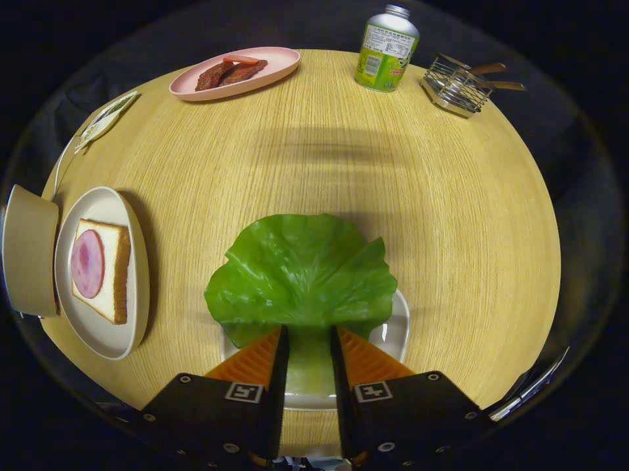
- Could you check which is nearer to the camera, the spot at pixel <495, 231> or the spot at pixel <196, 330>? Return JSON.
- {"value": "spot at pixel <196, 330>"}
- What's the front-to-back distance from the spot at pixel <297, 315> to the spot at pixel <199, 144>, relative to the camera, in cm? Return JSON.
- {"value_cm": 6.0}
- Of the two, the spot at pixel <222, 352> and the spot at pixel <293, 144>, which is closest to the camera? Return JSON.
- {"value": "spot at pixel <222, 352>"}
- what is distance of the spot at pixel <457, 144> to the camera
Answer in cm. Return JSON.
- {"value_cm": 19.5}
